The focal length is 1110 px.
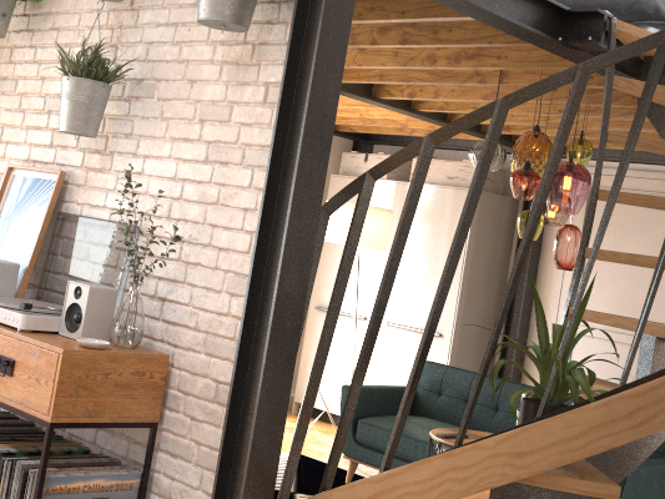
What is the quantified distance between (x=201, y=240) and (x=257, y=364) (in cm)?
55

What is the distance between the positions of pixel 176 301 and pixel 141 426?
435 millimetres

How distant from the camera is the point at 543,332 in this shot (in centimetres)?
337

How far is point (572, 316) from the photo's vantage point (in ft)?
10.5

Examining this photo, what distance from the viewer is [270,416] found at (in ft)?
11.2

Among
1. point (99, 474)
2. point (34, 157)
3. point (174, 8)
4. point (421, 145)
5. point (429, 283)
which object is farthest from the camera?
point (429, 283)

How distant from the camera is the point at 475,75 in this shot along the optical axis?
579cm

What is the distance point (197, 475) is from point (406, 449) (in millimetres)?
2972

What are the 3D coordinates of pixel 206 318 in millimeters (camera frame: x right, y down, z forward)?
(-423, 231, 3733)

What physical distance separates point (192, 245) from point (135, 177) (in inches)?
17.5

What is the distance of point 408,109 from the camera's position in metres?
7.20

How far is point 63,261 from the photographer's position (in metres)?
4.31

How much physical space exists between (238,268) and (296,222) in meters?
0.35

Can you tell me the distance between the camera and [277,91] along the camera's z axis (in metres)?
3.62

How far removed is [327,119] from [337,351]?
5.63 meters

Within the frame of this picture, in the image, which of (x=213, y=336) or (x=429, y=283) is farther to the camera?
(x=429, y=283)

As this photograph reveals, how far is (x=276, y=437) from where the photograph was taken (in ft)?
11.3

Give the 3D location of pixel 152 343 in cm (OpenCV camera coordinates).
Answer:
(-63, 33, 391)

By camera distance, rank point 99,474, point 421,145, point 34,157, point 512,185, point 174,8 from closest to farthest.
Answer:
point 421,145
point 99,474
point 174,8
point 34,157
point 512,185

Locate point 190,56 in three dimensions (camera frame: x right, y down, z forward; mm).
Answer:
(-514, -697, 3957)

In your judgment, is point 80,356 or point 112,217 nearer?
point 80,356

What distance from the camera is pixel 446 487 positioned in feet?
10.6
